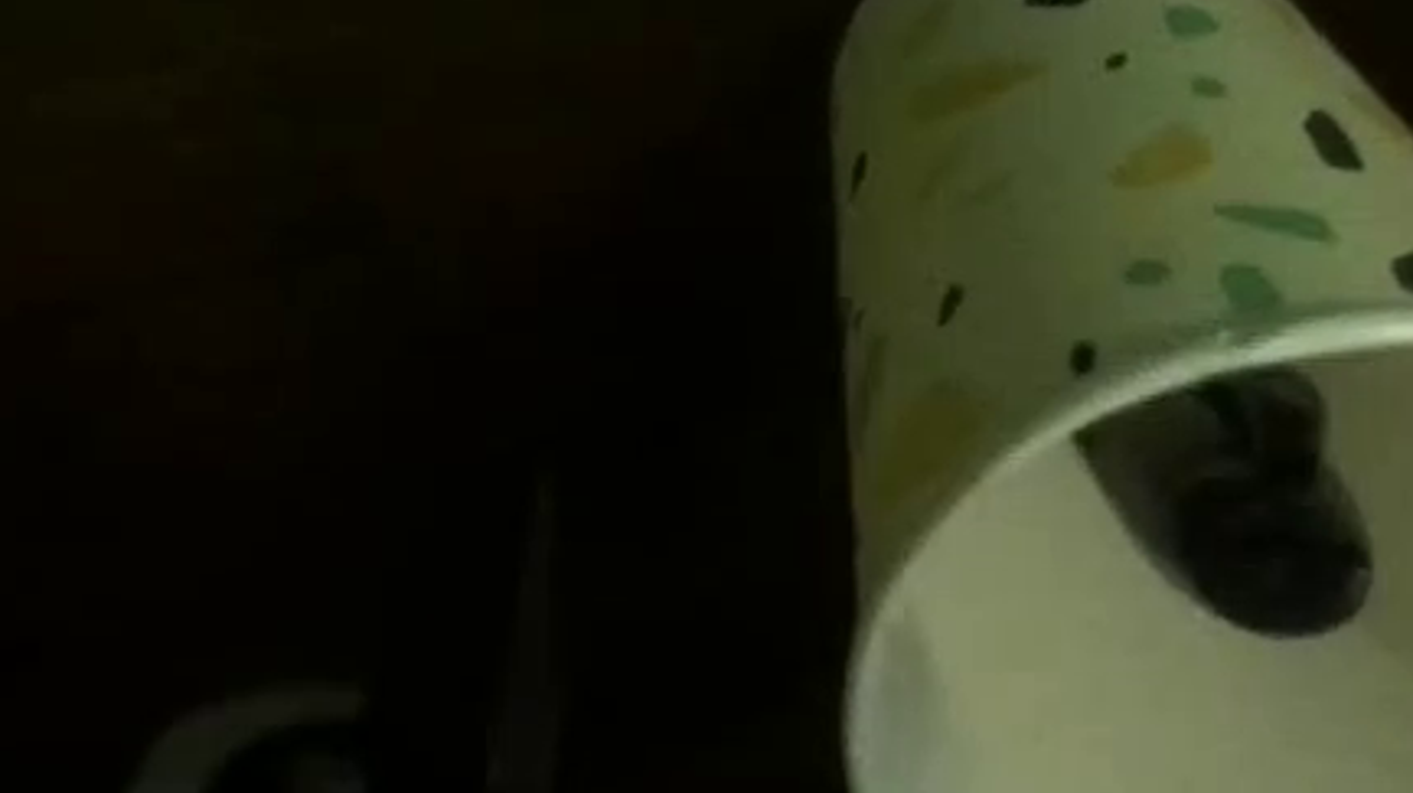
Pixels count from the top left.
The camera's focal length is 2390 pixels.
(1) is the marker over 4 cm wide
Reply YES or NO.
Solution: NO
